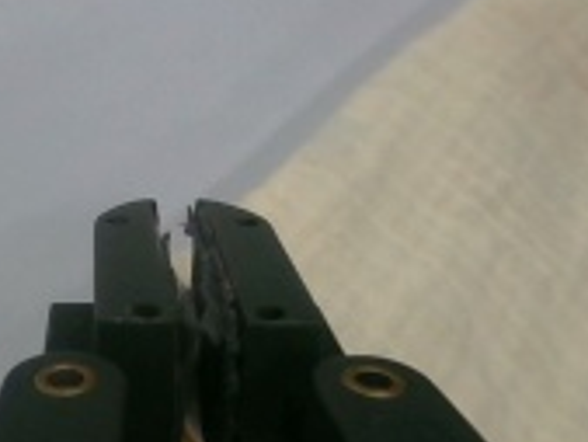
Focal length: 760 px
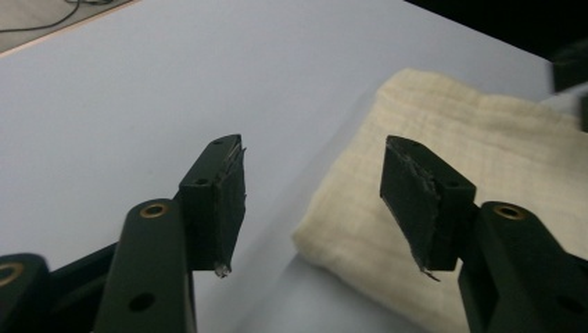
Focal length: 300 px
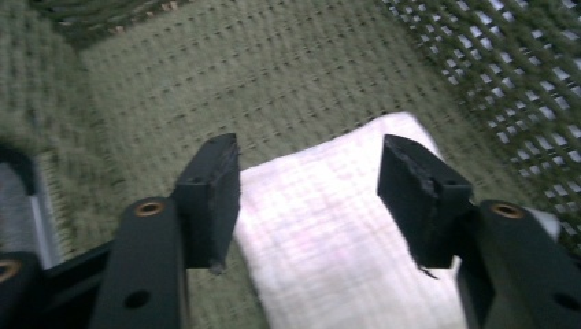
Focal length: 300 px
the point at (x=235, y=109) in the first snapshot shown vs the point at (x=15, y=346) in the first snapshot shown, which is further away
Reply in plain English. I think the point at (x=235, y=109) in the first snapshot shown.
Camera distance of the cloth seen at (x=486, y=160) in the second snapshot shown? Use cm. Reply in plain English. Close to 17.2 centimetres.
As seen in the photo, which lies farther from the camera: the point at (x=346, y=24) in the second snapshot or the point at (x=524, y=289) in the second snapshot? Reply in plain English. The point at (x=346, y=24) in the second snapshot is the farther one.
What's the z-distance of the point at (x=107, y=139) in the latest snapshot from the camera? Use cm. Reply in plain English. Depth: 23.0 centimetres.
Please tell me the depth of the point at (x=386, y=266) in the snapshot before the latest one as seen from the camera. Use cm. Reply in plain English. Approximately 13.7 centimetres.
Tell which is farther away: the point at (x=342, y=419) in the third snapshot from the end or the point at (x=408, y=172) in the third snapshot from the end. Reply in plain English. That would be the point at (x=408, y=172) in the third snapshot from the end.
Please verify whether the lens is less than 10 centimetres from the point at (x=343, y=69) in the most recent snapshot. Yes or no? no
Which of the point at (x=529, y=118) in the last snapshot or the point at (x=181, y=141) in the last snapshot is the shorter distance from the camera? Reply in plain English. Going with the point at (x=529, y=118) in the last snapshot.
